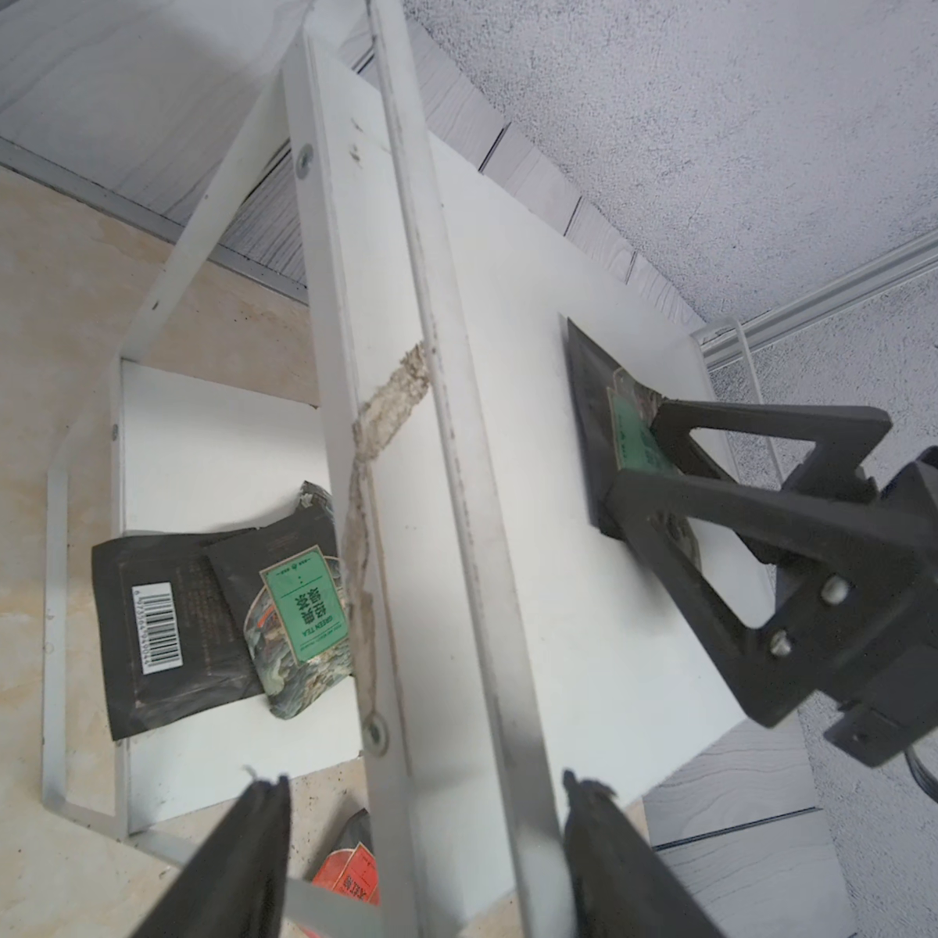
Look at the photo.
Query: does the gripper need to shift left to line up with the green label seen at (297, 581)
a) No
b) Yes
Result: b
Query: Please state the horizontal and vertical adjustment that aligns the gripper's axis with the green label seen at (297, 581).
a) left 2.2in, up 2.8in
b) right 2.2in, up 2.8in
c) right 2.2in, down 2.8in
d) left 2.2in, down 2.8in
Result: d
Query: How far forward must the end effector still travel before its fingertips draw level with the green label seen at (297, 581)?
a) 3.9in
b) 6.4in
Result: b
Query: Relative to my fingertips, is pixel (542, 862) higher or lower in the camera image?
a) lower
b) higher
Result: a
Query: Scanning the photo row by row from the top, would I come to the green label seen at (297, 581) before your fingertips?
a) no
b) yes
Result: b
